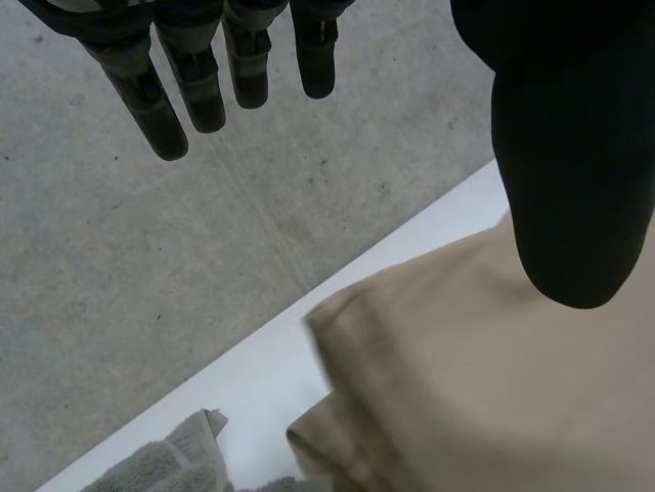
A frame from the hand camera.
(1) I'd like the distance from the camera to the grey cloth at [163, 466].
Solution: 296mm
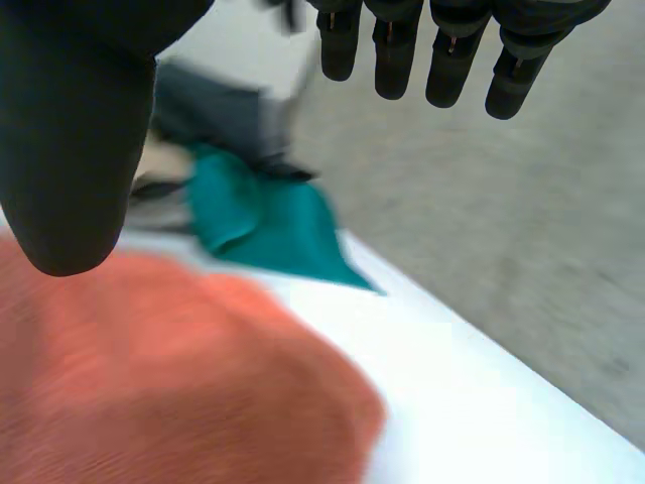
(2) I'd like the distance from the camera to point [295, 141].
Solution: 925mm
